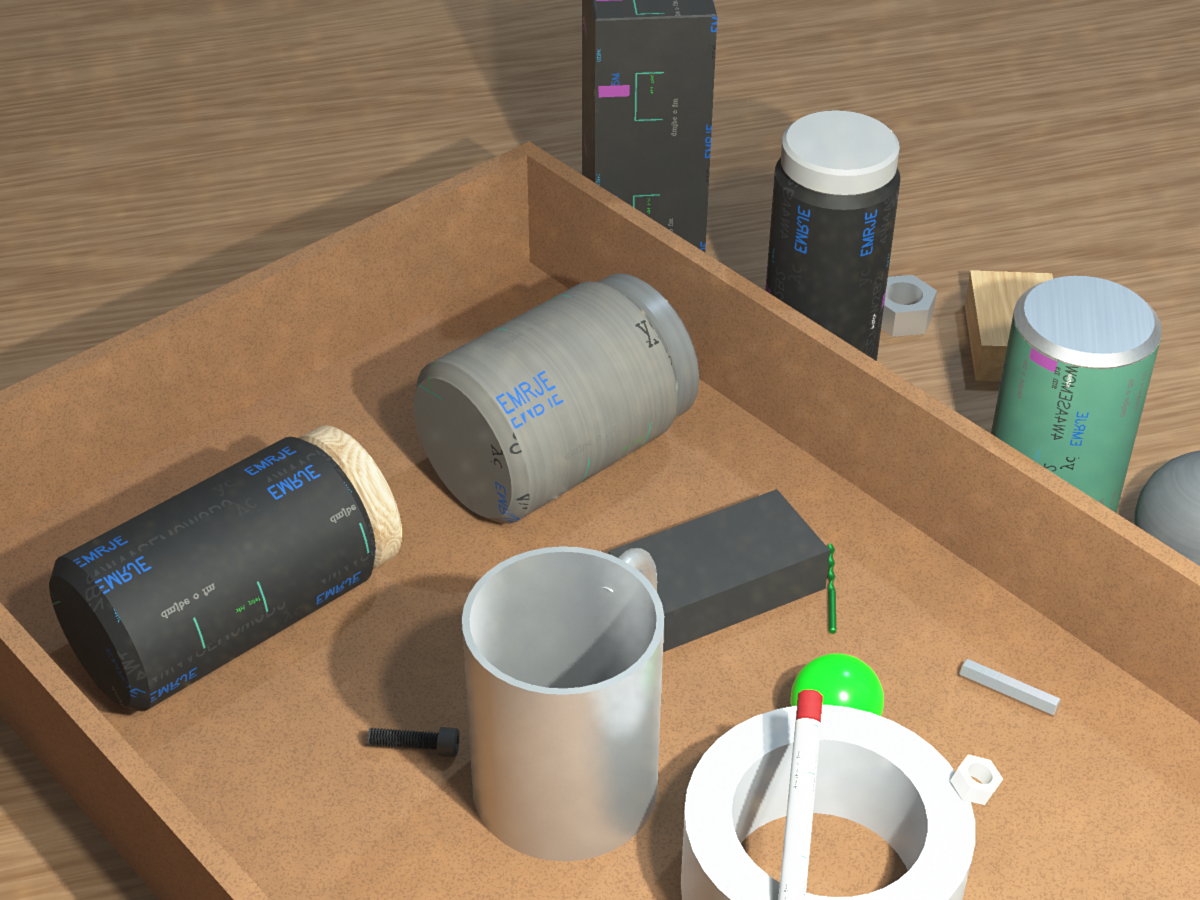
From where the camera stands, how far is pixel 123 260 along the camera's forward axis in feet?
3.599

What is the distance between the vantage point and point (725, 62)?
1265mm

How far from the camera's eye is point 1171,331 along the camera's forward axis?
1.053 meters

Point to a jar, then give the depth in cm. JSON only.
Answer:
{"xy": [555, 395], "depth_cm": 88.8}

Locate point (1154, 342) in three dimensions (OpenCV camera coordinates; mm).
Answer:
(247, -48, 854)

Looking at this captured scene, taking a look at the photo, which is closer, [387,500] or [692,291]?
[387,500]

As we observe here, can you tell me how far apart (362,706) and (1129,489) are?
39.7 cm

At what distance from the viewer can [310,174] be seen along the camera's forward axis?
1.164 metres

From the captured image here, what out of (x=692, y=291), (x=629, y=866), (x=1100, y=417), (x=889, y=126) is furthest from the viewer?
(x=889, y=126)

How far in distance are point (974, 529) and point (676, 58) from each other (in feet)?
0.945

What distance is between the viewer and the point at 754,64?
1.263 meters

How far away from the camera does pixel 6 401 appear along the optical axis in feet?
2.913

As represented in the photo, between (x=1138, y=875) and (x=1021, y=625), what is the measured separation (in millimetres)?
141

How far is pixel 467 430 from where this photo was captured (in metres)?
0.895

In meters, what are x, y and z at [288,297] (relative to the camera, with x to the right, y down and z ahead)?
(-0.159, -0.078, 0.976)

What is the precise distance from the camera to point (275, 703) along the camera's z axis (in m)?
0.846

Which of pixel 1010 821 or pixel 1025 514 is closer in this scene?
pixel 1010 821

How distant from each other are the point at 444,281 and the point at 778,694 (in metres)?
0.328
